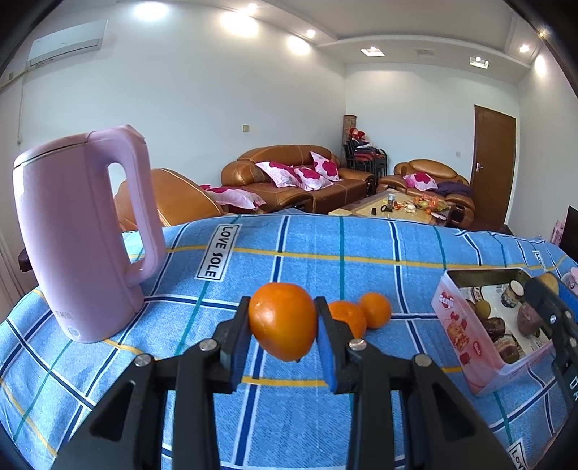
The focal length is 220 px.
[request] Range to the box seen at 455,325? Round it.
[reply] Roughly 17 centimetres
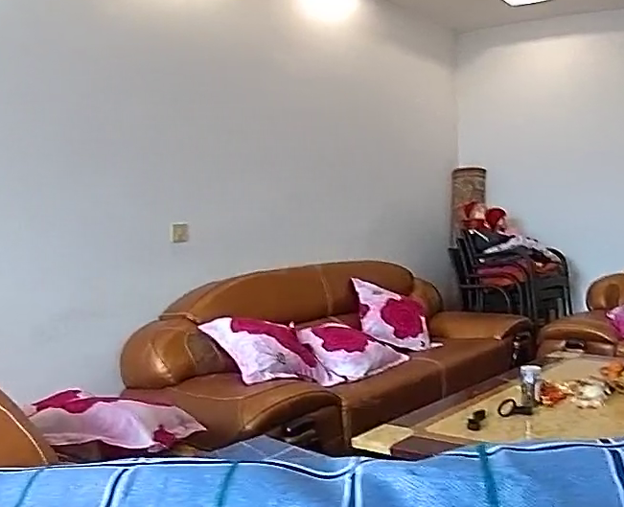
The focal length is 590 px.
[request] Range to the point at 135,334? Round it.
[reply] Roughly 257 centimetres
